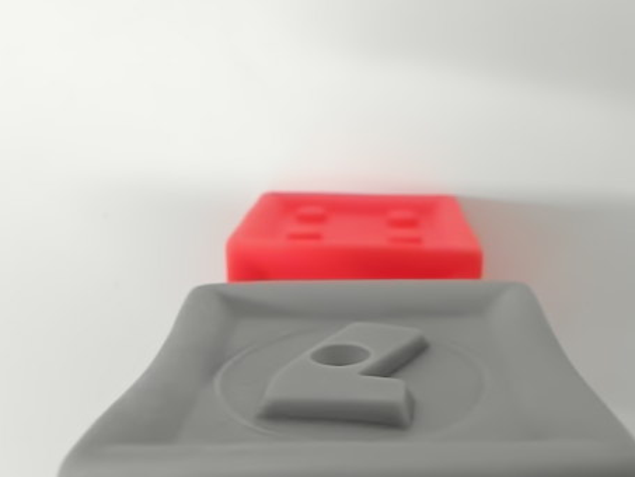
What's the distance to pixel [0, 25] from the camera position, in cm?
19.2 centimeters
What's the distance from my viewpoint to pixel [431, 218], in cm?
17.4 centimeters
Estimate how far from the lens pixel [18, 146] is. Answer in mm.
200 millimeters
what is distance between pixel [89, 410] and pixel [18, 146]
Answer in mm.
79 millimeters
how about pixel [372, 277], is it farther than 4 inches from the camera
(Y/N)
Y
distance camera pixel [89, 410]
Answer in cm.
21.8 centimeters
